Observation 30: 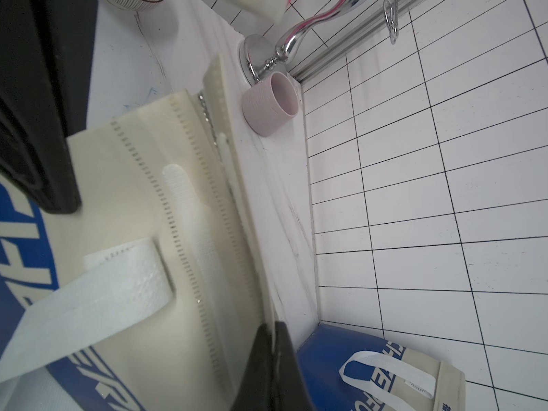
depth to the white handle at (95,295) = 9.3 centimeters
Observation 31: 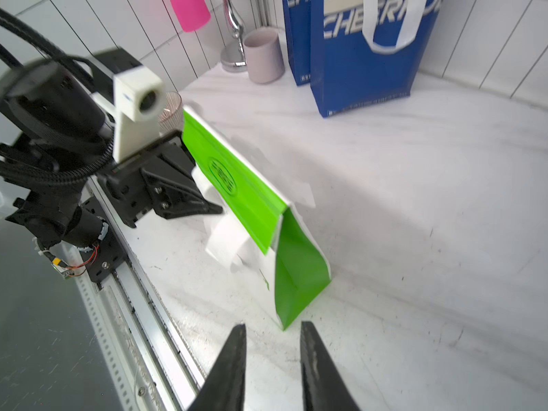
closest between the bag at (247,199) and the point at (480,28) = The bag at (247,199)
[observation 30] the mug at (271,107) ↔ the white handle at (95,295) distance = 41.4 centimeters
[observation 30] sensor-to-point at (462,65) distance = 45.4 centimeters
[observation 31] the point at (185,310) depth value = 36.3 centimeters
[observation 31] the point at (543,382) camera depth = 25.9 centimeters
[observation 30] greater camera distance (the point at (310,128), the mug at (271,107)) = The point at (310,128)
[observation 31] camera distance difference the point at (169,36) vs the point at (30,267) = 18.2 centimeters
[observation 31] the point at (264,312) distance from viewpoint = 34.2 centimeters
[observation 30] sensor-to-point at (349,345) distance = 44.9 centimeters
